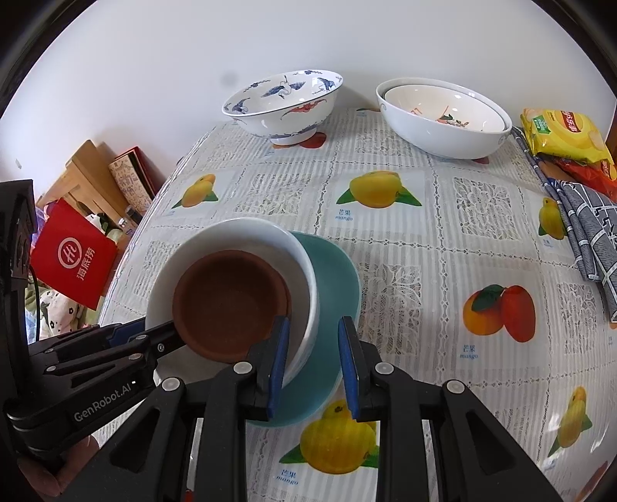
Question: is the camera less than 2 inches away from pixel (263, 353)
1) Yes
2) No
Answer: 2)

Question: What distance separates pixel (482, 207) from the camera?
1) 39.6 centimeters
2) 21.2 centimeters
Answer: 2)

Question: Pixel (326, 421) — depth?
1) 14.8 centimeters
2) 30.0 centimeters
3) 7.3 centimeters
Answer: 1)

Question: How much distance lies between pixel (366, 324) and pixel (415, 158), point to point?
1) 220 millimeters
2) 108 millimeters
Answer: 1)

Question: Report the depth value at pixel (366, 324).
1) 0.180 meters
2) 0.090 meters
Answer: 1)

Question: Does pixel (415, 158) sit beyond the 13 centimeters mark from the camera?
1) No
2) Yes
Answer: 2)

